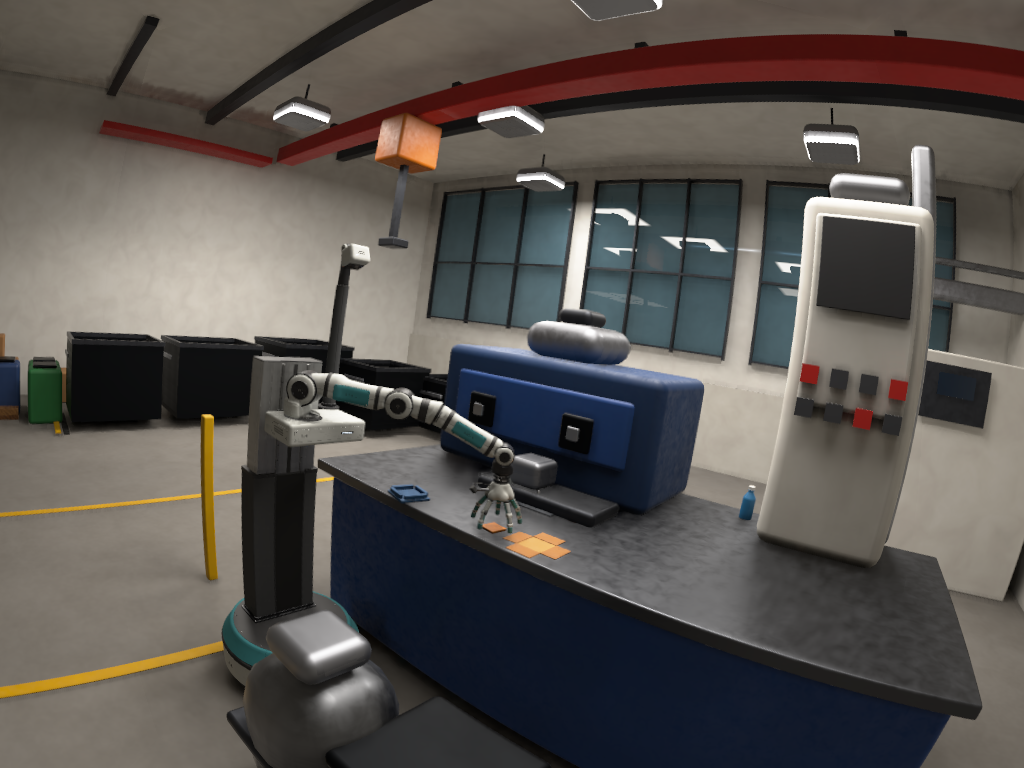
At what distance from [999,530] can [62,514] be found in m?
7.128

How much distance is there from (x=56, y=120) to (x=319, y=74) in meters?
3.986

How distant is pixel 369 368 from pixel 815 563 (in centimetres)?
546.0

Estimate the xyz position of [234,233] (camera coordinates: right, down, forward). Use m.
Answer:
(-4.445, -2.411, 7.335)

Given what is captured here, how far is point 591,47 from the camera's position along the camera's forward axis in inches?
170.77

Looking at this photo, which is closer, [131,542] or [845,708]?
[845,708]

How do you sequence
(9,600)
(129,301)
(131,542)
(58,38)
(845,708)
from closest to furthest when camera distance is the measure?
(845,708)
(9,600)
(131,542)
(58,38)
(129,301)

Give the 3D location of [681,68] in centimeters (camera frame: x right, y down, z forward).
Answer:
(134.7, -250.7, 348.5)

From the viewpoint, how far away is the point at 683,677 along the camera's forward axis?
1.323 metres

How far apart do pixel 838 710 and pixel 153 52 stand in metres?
7.807

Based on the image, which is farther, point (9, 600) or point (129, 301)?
point (129, 301)

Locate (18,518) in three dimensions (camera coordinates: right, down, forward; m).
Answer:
(-3.309, 0.902, 2.311)

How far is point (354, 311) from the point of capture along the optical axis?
9.538 m

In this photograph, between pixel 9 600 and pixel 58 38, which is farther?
pixel 58 38

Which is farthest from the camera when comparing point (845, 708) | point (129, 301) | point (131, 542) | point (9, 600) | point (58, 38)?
point (129, 301)

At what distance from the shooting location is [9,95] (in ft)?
12.775

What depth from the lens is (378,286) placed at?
9.876m

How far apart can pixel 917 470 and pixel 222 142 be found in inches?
383.16

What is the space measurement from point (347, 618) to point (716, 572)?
4.989 feet

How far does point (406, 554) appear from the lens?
204.3cm

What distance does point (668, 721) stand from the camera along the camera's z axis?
134.0 cm

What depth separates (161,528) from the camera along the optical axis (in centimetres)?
287.3

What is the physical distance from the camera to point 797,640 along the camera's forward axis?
1177mm
